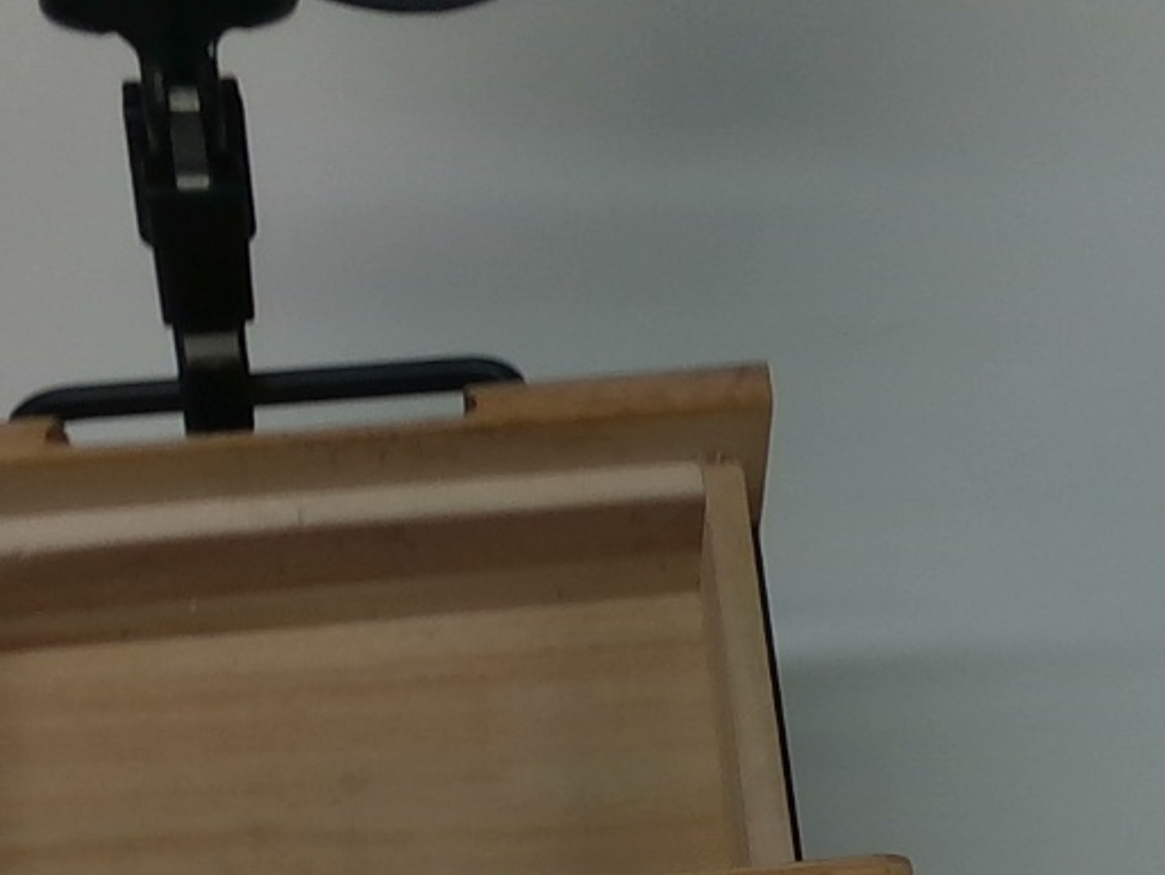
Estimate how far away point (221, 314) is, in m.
0.609
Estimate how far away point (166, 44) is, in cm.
56.8
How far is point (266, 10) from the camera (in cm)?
57.9
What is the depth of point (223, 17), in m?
0.571
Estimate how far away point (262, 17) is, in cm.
57.9
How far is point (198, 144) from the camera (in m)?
0.570
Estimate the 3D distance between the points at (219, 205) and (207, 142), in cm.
2.6
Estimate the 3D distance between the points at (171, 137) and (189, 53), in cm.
2.4
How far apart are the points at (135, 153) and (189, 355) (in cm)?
6.3
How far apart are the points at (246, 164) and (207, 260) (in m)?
0.039
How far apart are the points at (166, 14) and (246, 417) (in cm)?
13.1
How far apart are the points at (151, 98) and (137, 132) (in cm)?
2.4
